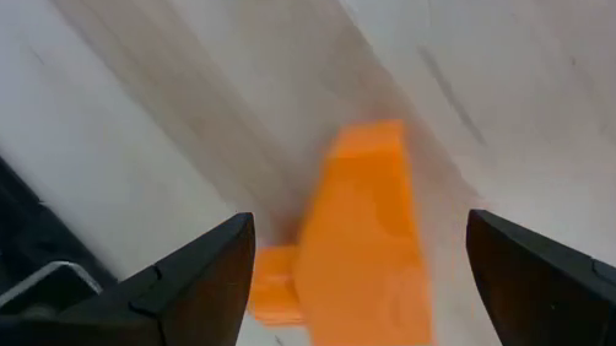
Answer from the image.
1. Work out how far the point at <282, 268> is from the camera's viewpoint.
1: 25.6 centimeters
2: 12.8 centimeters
2
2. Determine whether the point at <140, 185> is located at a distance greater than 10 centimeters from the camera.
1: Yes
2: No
1
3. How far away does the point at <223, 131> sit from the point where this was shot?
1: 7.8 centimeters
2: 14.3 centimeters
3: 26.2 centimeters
2
